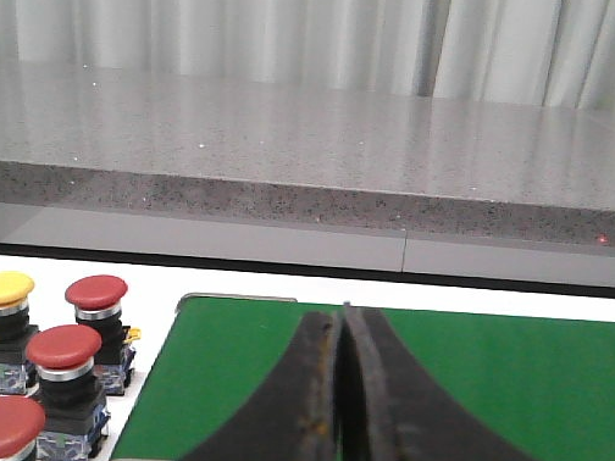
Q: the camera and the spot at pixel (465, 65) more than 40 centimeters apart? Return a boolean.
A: True
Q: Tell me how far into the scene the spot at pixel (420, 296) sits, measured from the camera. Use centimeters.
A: 57.7
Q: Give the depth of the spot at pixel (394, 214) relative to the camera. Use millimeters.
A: 573
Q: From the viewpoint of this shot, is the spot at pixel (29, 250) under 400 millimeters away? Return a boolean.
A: False
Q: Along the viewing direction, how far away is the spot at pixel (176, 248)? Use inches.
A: 23.9
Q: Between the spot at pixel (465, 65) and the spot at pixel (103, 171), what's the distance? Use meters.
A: 0.678
